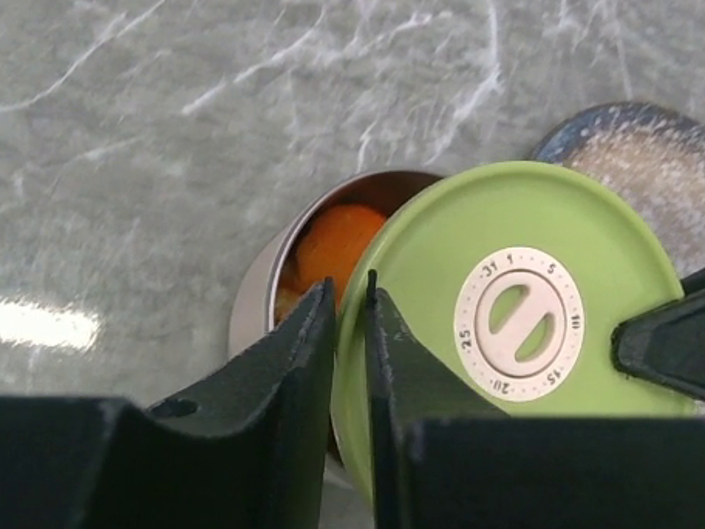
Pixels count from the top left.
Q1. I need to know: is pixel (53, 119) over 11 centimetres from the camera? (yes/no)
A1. yes

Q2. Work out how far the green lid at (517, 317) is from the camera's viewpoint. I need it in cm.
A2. 17.1 centimetres

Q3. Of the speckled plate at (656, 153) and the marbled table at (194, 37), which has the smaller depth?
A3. the marbled table

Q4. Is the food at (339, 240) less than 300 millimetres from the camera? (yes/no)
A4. yes

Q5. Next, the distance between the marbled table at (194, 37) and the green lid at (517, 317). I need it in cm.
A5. 19.1 centimetres

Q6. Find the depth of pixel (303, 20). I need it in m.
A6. 0.293 metres

